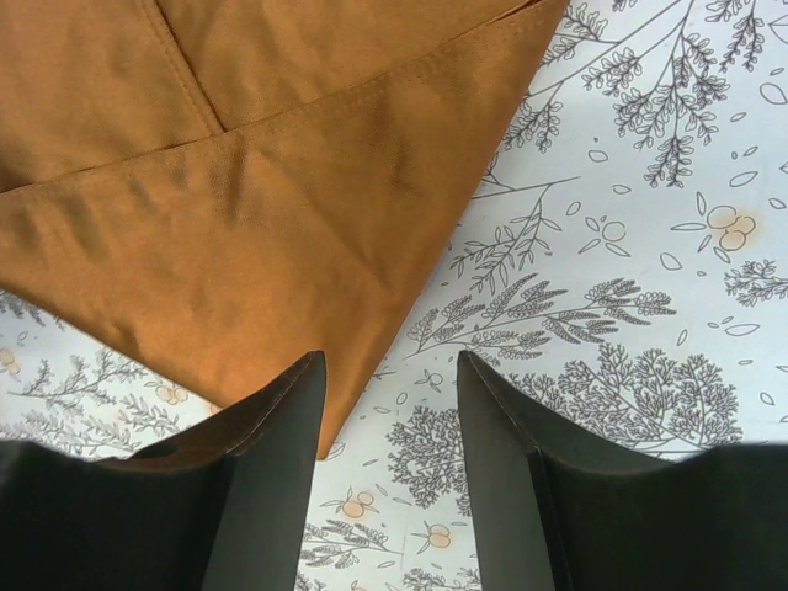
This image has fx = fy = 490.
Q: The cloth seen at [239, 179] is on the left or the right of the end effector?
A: left
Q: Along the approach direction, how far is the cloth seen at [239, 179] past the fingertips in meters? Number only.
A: 0.091
